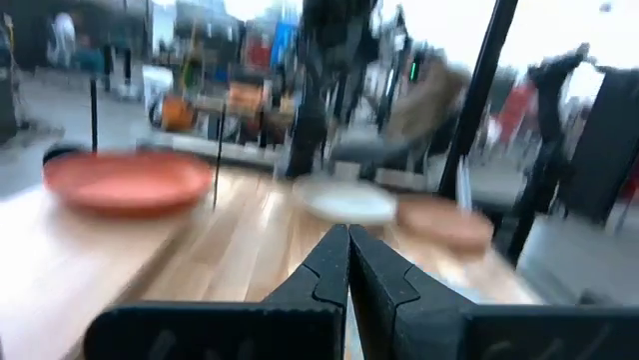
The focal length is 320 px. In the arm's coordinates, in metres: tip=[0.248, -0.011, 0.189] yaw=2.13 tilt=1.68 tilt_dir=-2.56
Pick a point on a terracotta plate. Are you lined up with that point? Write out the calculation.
Terracotta plate: pixel (138, 184)
Where the gripper would land if lowered vertically: below the picture
Gap right in the picture ≈ -0.256 m
Gap up in the picture ≈ 0.337 m
Picture right, in the arm's axes = (cos(yaw), sin(yaw)) = (cos(2.13), sin(2.13)) = (-0.531, 0.848)
Picture up, in the arm's axes = (-sin(yaw), cos(yaw)) = (-0.848, -0.531)
Move = gap right * picture right + gap up * picture up = -0.256 * (-0.531, 0.848) + 0.337 * (-0.848, -0.531) = (-0.150, -0.396) m
Goal = tip + move = (0.248, -0.011) + (-0.150, -0.396) = (0.098, -0.407) m
Distance to move = sqrt((-0.150)^2 + (-0.396)^2) = 0.423 m
Lined up (within 0.02 m)? 0.423 >= 0.02, so no
